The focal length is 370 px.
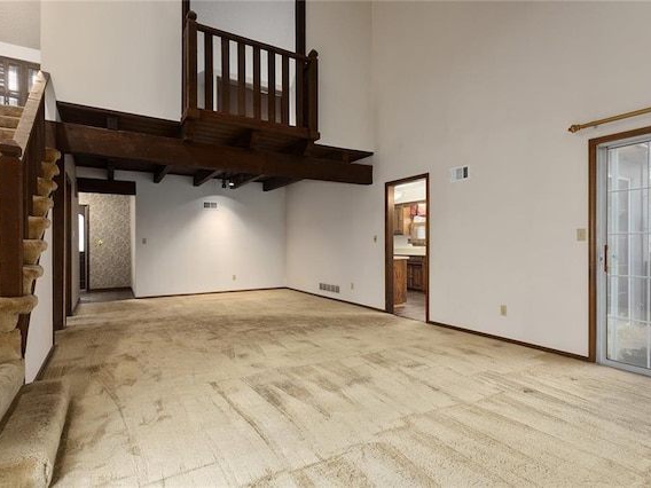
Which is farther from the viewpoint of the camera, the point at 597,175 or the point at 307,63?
the point at 307,63

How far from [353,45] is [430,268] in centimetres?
371

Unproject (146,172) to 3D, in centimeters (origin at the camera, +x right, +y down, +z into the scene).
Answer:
(-377, -150, 777)

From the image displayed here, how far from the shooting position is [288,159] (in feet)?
17.3

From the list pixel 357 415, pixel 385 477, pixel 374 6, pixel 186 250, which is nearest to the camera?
pixel 385 477

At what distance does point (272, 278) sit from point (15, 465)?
25.0 feet

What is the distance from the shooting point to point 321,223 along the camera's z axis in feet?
25.5

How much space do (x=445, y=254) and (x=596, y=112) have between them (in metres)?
2.22

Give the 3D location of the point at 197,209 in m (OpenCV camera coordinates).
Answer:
(-2.87, -0.78, 8.30)

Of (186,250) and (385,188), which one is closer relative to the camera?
(385,188)

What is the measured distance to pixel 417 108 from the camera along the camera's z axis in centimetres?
524

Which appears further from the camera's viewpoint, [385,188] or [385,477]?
[385,188]

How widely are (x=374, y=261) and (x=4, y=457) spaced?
519 cm

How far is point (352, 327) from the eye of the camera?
4.98 m

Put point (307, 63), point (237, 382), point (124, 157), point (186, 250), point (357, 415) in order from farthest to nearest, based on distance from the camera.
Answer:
point (186, 250) > point (307, 63) > point (124, 157) > point (237, 382) > point (357, 415)

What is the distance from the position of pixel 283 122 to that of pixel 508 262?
338 centimetres

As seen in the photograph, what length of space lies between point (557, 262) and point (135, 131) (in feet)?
17.8

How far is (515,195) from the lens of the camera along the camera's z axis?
160 inches

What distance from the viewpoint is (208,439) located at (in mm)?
2095

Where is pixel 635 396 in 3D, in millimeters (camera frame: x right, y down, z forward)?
(2232, 1103, 2690)

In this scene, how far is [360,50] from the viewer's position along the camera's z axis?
5.97 m

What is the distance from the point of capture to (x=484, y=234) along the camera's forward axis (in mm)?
4415

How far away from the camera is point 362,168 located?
602 centimetres
